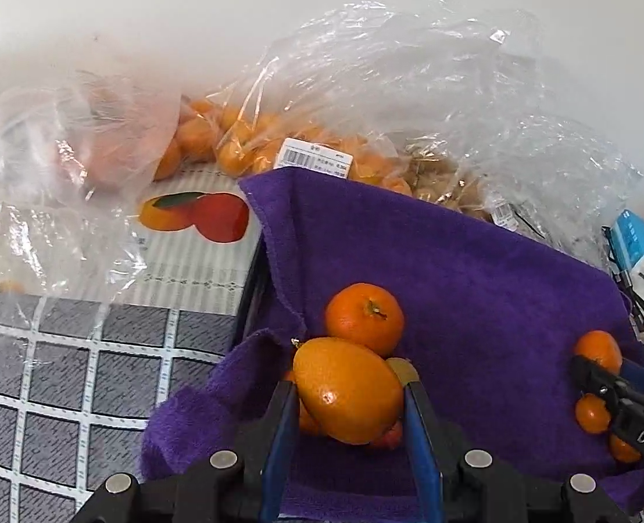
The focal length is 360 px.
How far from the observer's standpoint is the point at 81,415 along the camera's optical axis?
0.445 ft

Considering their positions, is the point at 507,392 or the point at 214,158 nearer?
the point at 507,392

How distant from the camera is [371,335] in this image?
171 millimetres

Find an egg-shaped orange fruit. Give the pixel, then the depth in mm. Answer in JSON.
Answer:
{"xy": [347, 397], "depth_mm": 104}

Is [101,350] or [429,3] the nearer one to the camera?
[101,350]

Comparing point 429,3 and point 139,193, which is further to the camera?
point 429,3

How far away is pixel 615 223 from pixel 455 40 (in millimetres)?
446

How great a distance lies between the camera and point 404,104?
29.7 cm

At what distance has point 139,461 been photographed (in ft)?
0.39

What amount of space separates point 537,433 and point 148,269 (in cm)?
27.2

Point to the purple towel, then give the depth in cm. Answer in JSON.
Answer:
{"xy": [472, 293], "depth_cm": 25.1}

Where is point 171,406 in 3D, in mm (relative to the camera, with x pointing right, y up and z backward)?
(-55, -50, -113)

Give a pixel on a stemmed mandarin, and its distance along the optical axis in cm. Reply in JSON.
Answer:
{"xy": [364, 319], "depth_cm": 17.3}

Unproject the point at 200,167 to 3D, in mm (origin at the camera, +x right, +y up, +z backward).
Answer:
(-106, 83, -291)

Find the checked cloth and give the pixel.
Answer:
(7, 391)

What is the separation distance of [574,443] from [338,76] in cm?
34.0

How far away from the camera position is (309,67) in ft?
0.88

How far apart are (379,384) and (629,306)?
1.161ft

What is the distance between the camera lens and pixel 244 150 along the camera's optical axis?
0.27m

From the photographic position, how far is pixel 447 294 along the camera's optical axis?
0.24 m

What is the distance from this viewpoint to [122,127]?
21.0cm
